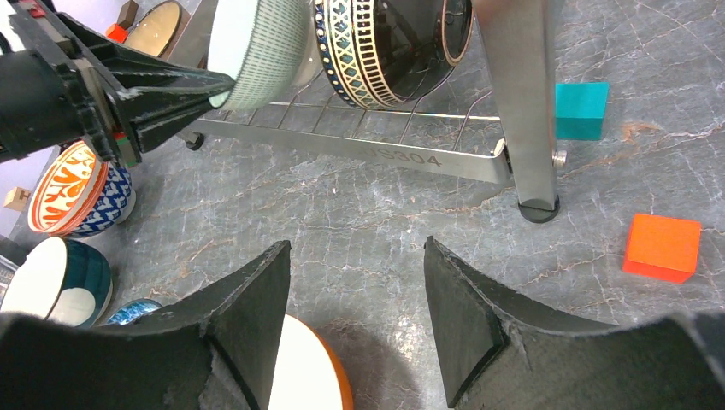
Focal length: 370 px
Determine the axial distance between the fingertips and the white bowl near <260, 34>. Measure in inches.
5.3 inches

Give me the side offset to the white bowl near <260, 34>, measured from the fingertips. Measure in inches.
left 2.3 inches

